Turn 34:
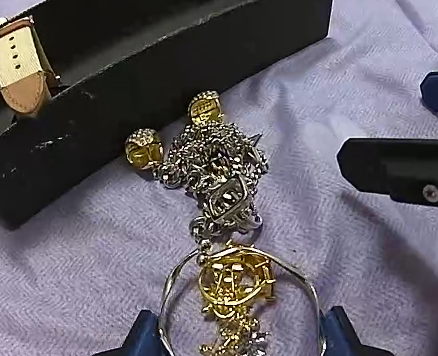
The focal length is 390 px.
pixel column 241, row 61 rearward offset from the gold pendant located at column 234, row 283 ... 6 centimeters
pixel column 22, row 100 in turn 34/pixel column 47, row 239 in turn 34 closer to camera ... pixel column 22, row 100 in turn 34
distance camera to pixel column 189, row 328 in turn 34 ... 12 centimeters
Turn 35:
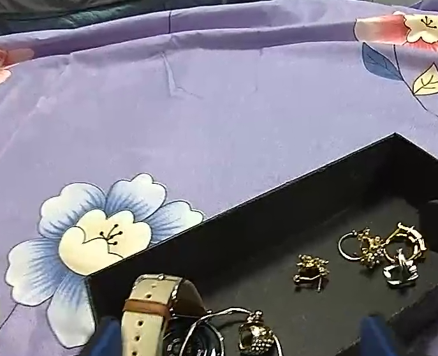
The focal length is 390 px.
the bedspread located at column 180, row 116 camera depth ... 35 centimeters
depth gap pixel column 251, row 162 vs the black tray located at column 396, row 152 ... 7 centimeters
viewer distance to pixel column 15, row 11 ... 128 centimeters
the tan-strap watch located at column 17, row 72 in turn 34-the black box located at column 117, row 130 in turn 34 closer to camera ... the tan-strap watch
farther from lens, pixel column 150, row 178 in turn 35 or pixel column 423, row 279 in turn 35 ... pixel column 150, row 178 in turn 35
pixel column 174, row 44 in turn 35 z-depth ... 45 centimeters
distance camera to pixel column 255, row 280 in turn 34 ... 12 centimeters
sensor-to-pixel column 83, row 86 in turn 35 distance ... 42 centimeters
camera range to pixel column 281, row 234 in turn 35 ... 22 centimeters
